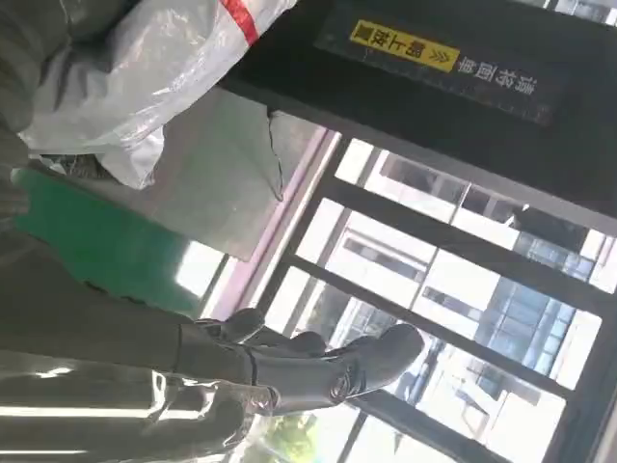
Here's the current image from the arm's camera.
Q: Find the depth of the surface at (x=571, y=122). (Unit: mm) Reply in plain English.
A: The surface at (x=571, y=122) lies at roughly 278 mm from the camera.
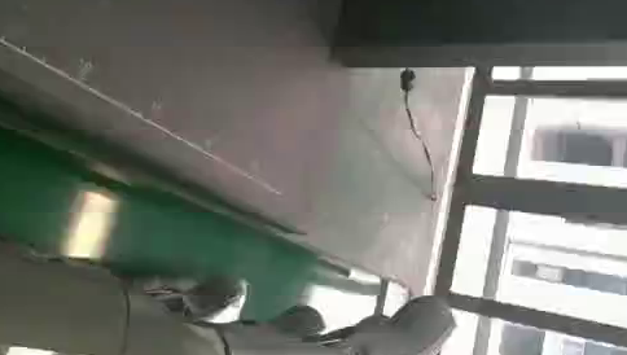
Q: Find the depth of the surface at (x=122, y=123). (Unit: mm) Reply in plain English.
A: The surface at (x=122, y=123) lies at roughly 257 mm from the camera.
